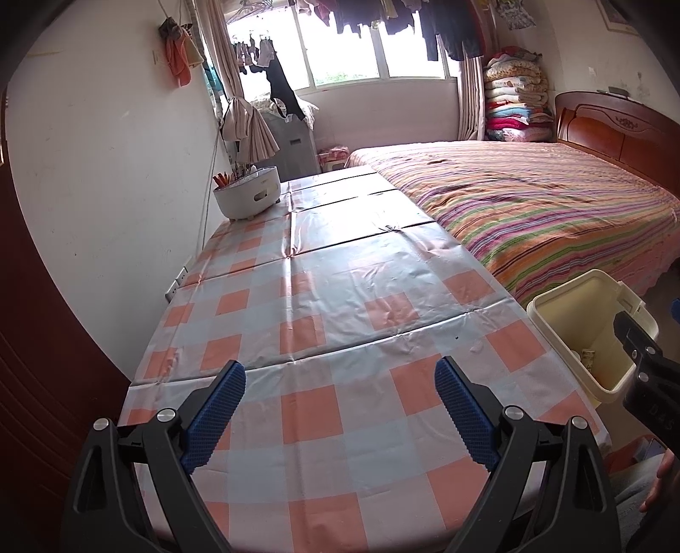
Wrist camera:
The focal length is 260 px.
### Who's closer to the camera, the spot at <321, 99> or the bare checked cloth seen at <322, 297>?
A) the bare checked cloth seen at <322, 297>
B) the spot at <321, 99>
A) the bare checked cloth seen at <322, 297>

### Estimate the camera's range to the spot at <468, 96>.
A) 2.0 m
B) 4.1 m
C) 8.4 m
A) 2.0 m

### is the spot at <524, 360> nearer to camera compared to the spot at <418, 90>
A) Yes
B) No
A) Yes

### The spot at <325, 160> is how far from the camera?
A) 4.4 m
B) 8.6 m
C) 2.2 m
D) 16.9 m
C) 2.2 m

### At what distance from the camera does the spot at <377, 151> appear?
A) 0.7 m
B) 0.3 m
C) 1.3 m
C) 1.3 m

